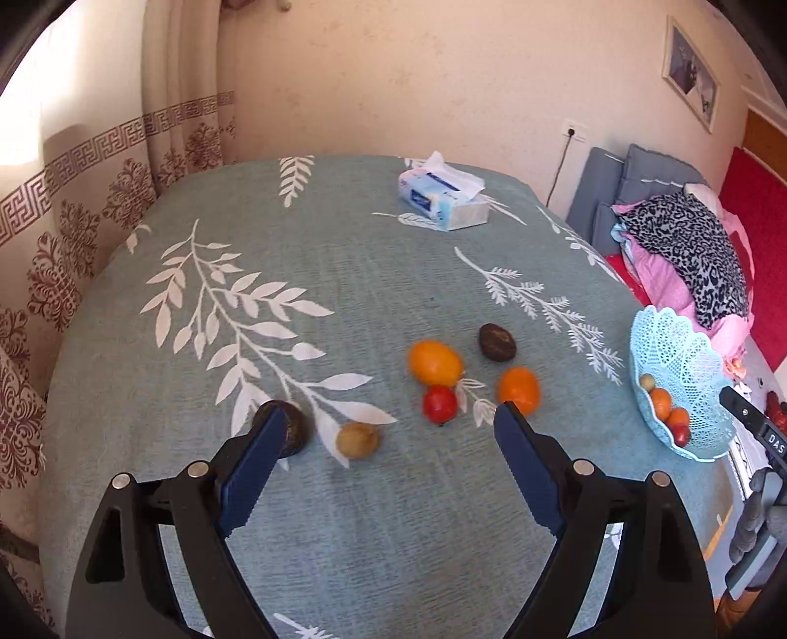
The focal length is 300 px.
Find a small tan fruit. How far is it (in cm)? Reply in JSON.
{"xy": [357, 440], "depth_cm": 19.0}
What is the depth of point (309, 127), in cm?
94.0
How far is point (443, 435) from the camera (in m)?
0.222
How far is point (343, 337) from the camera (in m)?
0.273
